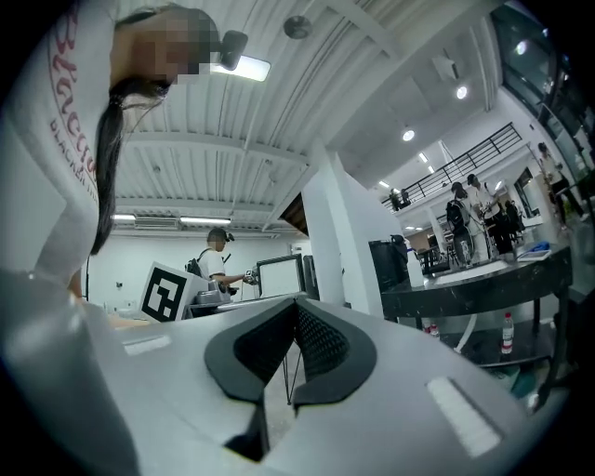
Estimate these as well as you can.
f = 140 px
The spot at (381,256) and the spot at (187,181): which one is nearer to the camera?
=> The spot at (381,256).
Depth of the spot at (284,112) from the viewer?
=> Approximately 132 centimetres.
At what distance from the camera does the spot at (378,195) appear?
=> Approximately 788 centimetres.
